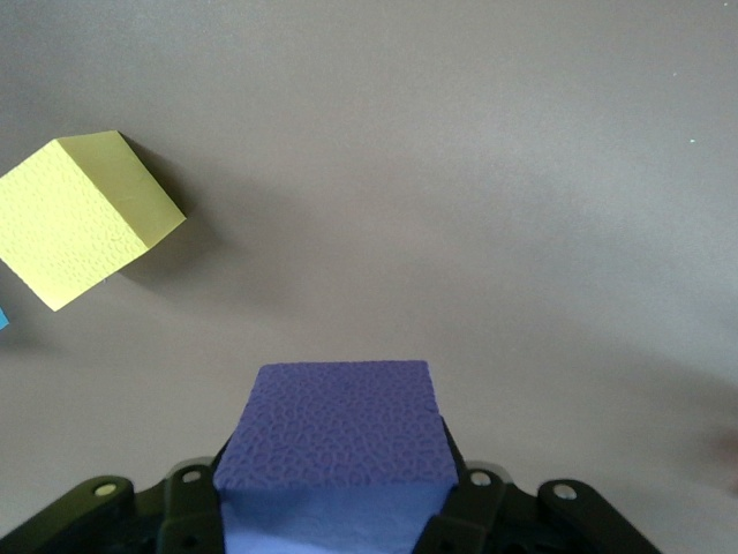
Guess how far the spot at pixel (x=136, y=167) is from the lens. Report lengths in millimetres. ~246 mm
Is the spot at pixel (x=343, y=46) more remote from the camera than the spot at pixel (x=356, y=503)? Yes
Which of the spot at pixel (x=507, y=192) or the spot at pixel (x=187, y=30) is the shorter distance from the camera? The spot at pixel (x=187, y=30)
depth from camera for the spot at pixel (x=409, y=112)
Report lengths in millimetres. ~256 mm
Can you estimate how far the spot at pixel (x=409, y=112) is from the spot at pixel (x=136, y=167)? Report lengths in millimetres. ~156 mm
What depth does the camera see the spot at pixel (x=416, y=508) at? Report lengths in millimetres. ~106 mm
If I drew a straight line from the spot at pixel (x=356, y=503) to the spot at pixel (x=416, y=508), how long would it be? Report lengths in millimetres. ~14 mm
